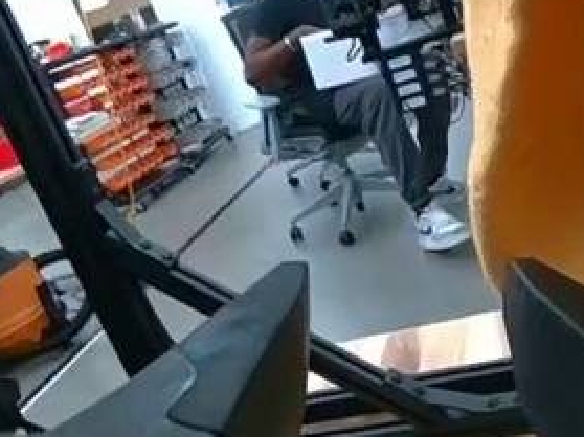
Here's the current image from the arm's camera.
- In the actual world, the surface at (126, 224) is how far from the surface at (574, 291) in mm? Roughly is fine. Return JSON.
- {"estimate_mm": 507}
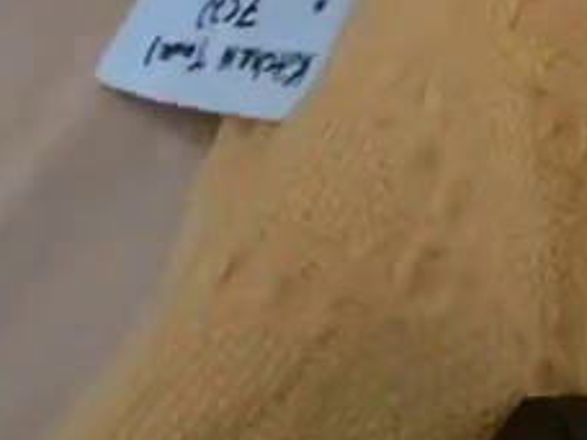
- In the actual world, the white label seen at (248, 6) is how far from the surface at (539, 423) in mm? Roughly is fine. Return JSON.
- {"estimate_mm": 75}
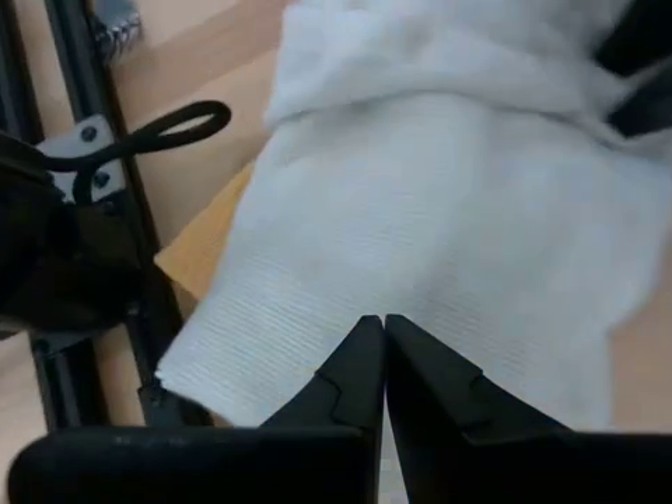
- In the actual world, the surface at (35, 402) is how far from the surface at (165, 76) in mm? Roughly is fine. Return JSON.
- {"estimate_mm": 202}
